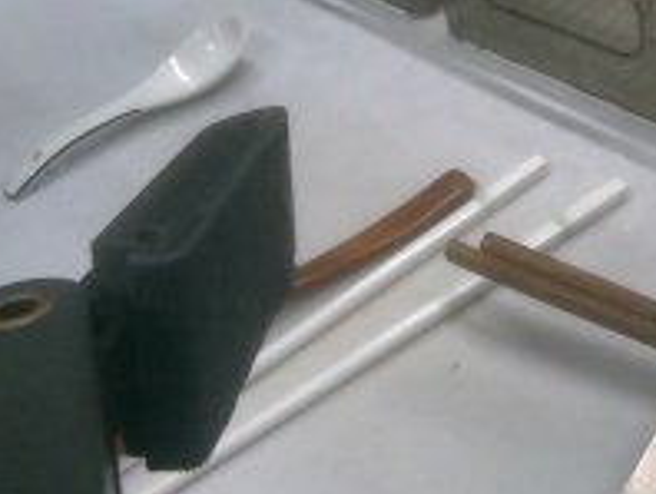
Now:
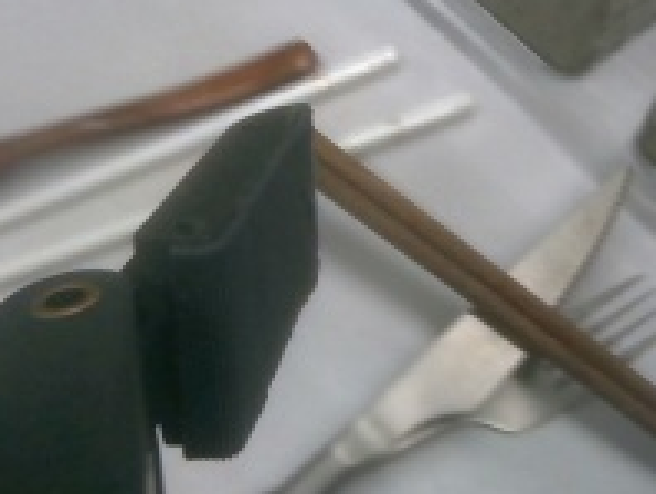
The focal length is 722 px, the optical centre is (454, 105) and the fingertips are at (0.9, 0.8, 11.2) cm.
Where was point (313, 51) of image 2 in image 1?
[468, 177]
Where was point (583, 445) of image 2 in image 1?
out of view
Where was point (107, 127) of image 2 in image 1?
[311, 281]
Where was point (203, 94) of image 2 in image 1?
[382, 236]
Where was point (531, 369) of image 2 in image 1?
out of view
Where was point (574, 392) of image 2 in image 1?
out of view
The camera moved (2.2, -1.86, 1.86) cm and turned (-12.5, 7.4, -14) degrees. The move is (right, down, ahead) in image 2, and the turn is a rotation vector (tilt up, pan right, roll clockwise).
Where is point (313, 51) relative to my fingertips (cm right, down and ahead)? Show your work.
In image 1: (468, 177)
Lens distortion: small
Without the rotation = (468, 177) rotated by (12.5, -7.4, 14) degrees = (376, 10)
Parallax in x = 376 - 313 = 63 px
Pixels from centre = 376 - 454 = -78 px
Depth = (focal length × move right - pixels from centre × move ahead) / parallax = (722 × 2.2 - (-78) × 1.86) / 63 = (1588.4 - (-145.08)) / 63 = 1733.48 / 63 = 27.5 cm
Right of the camera = (x - centre x) × depth / focal length = (313 - 454) × 27.5 / 722 = -5.4 cm
Down from the camera = (y - centre y) × depth / focal length = (51 - 105) × 27.5 / 722 = -2.1 cm
Offset = (right, down, depth) - fingertips = (-5.4, -2.1, 27.5) - (0.9, 0.8, 11.2) = (-6.3, -2.9, 16.3) cm
Is that point where the fingertips would close? no
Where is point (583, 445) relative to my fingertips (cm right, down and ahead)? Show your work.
In image 1: out of view, so can't triangulate
Estimated depth ≈ 20.6 cm
Right of the camera = (x - centre x) × depth / focal length = (583 - 454) × 20.6 / 722 = 3.7 cm
Down from the camera = (y - centre y) × depth / focal length = (445 - 105) × 20.6 / 722 = 9.7 cm
Offset = (right, down, depth) - fingertips = (3.7, 9.7, 20.6) - (0.9, 0.8, 11.2) = (2.8, 8.9, 9.4) cm
Is that point where the fingertips would close? no
